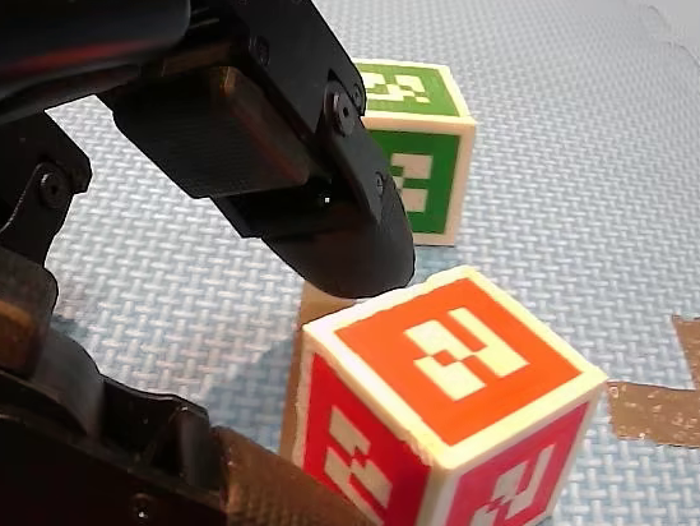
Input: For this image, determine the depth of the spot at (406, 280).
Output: About 16.4 cm from the camera.
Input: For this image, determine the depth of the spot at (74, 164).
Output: About 13.9 cm from the camera.
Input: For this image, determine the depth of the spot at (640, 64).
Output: About 33.2 cm from the camera.
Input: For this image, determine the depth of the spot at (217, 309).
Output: About 17.9 cm from the camera.
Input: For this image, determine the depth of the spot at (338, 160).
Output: About 13.0 cm from the camera.
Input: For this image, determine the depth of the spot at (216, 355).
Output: About 16.8 cm from the camera.
